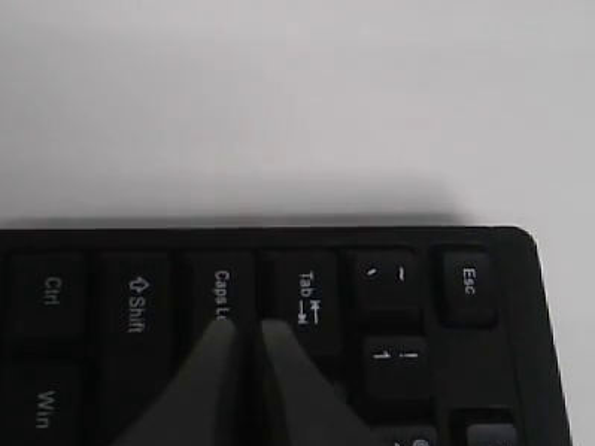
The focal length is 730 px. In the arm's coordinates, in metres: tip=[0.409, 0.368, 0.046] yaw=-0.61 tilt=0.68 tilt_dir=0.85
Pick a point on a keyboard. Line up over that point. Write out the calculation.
Keyboard: pixel (64, 327)
Spot straight below the gripper: (218, 425)
Error right in the picture ≈ -0.035 m
Error up in the picture ≈ 0.019 m
Picture right, in the arm's axes = (cos(yaw), sin(yaw)) = (cos(-0.61), sin(-0.61)) = (0.820, -0.573)
Picture up, in the arm's axes = (-sin(yaw), cos(yaw)) = (0.573, 0.820)
Move = error right × picture right + error up × picture up = -0.035 × (0.820, -0.573) + 0.019 × (0.573, 0.820) = (-0.018, 0.036) m
Goal = tip + move = (0.409, 0.368) + (-0.018, 0.036) = (0.391, 0.404) m
Length of the move = √((-0.018)² + 0.036²) = 0.040 m
Already lined up (within 0.02 m)? 0.040 ≥ 0.02, so no
